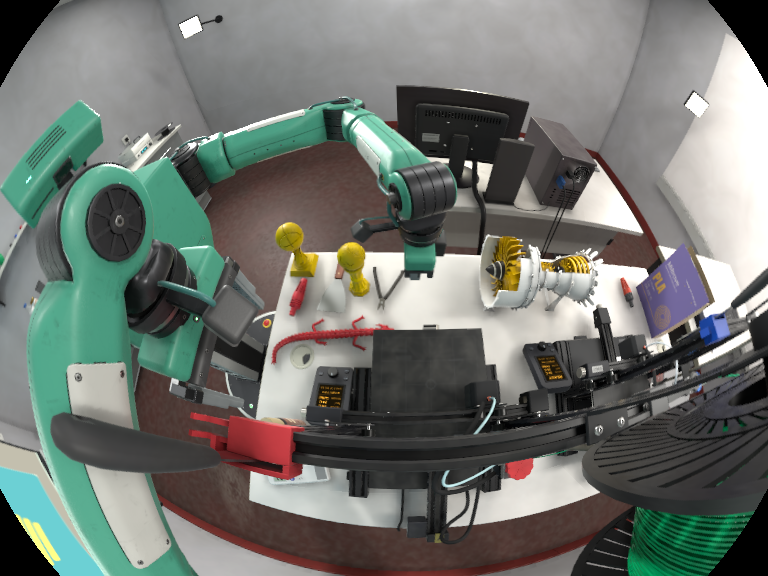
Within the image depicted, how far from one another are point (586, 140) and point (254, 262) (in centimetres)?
396.9

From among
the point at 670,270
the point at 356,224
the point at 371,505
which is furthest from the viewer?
the point at 670,270

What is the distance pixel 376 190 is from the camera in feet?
6.689

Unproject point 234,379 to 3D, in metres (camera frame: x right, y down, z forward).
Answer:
(-0.724, 0.443, 1.068)

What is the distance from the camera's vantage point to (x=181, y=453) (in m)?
0.071

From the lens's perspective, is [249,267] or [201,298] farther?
[249,267]

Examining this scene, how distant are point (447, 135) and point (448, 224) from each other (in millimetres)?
375

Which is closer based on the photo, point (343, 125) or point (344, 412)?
point (344, 412)

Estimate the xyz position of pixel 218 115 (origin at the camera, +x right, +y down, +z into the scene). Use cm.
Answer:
(-207.7, -216.5, 230.5)

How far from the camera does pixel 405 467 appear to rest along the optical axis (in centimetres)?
12.2

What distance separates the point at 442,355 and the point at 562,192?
2.626 feet

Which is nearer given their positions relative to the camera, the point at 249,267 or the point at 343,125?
the point at 343,125

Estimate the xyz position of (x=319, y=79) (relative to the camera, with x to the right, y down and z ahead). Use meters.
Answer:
(-0.681, -2.200, 2.081)

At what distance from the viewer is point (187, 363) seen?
0.150 m

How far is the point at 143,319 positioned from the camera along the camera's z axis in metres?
0.115

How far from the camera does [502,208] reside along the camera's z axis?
86.1 centimetres

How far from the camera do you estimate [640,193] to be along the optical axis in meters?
1.735

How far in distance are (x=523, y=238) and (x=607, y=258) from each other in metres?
1.338

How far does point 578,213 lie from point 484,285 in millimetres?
637

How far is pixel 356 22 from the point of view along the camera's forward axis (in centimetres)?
152.6

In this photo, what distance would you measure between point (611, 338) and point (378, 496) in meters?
0.735

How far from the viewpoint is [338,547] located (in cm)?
85.0

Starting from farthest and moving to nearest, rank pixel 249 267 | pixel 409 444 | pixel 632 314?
pixel 249 267, pixel 632 314, pixel 409 444
